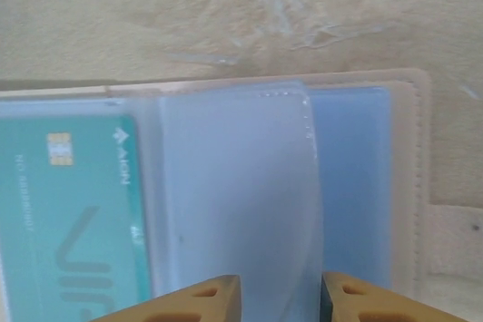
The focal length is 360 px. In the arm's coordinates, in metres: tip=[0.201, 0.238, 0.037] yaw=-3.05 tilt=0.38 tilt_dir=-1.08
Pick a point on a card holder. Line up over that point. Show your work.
Card holder: at (403, 173)
Going straight down, the gripper lands at: (285, 275)
Gap right in the picture ~ 0.034 m
Gap up in the picture ~ 0.028 m
Picture right, in the arm's axes = (cos(yaw), sin(yaw)) = (cos(-3.05), sin(-3.05)) = (-0.996, -0.091)
Picture up, in the arm's axes = (-sin(yaw), cos(yaw)) = (0.091, -0.996)
Move = gap right * picture right + gap up * picture up = 0.034 * (-0.996, -0.091) + 0.028 * (0.091, -0.996) = (-0.031, -0.031) m
Target = tip + move = (0.201, 0.238) + (-0.031, -0.031) = (0.170, 0.207) m
Length of the move = sqrt((-0.031)**2 + (-0.031)**2) = 0.044 m
Lined up before the move (within 0.02 m)? 0.044 >= 0.02, so no
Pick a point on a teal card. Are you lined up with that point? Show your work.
Teal card: at (73, 228)
Going straight down, the gripper lands at: (285, 275)
Gap right in the picture ~ -0.079 m
Gap up in the picture ~ 0.005 m
Picture right, in the arm's axes = (cos(yaw), sin(yaw)) = (cos(-3.05), sin(-3.05)) = (-0.996, -0.091)
Picture up, in the arm's axes = (-sin(yaw), cos(yaw)) = (0.091, -0.996)
Move = gap right * picture right + gap up * picture up = -0.079 * (-0.996, -0.091) + 0.005 * (0.091, -0.996) = (0.079, 0.002) m
Target = tip + move = (0.201, 0.238) + (0.079, 0.002) = (0.280, 0.240) m
Length of the move = sqrt(0.079**2 + 0.002**2) = 0.079 m
Lined up (within 0.02 m)? 0.079 >= 0.02, so no
